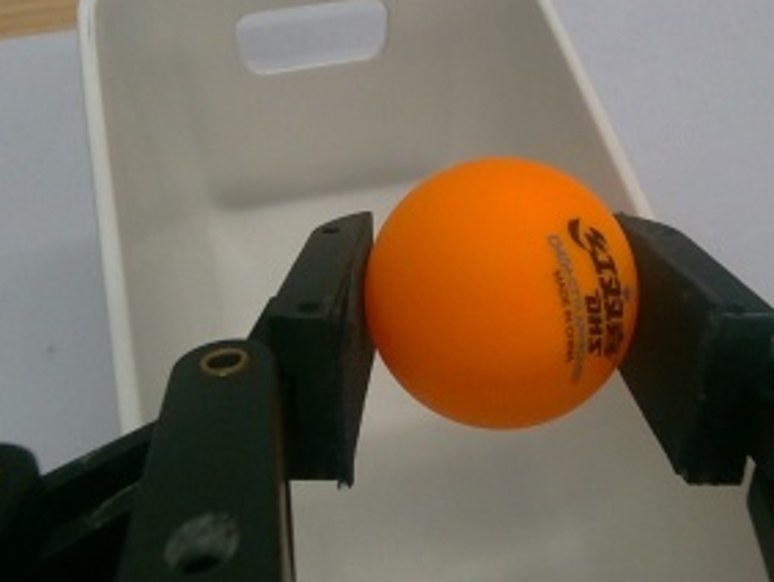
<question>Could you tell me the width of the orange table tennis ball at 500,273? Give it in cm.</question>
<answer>Approximately 4.0 centimetres</answer>
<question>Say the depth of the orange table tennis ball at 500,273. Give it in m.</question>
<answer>Approximately 0.083 metres</answer>
